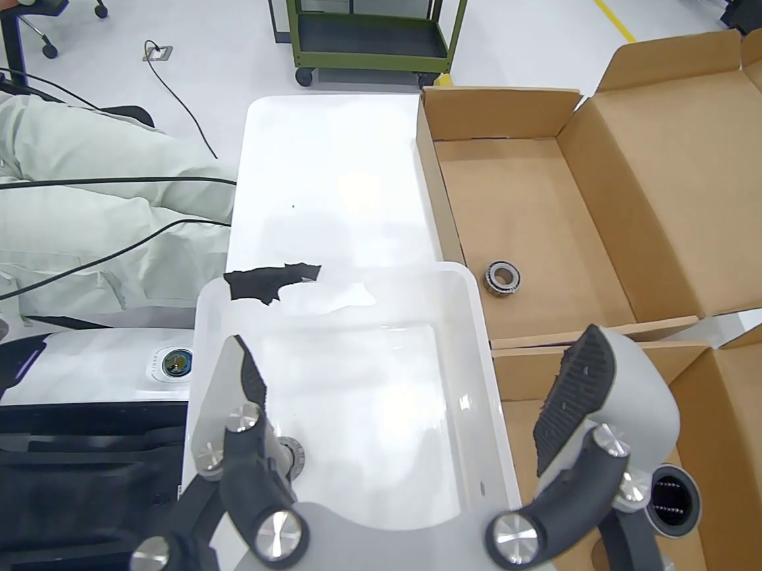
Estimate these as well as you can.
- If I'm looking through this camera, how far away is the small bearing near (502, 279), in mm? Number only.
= 339
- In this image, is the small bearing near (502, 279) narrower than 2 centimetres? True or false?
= False.
